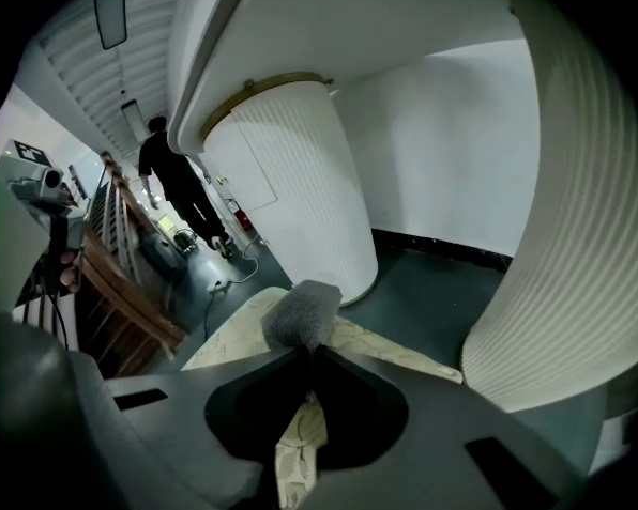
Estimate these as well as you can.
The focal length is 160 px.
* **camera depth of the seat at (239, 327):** 17 centimetres
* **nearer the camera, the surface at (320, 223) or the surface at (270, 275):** the surface at (320, 223)
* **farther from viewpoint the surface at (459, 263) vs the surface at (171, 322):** the surface at (171, 322)
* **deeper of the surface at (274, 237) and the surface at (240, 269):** the surface at (240, 269)
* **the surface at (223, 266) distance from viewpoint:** 145 centimetres
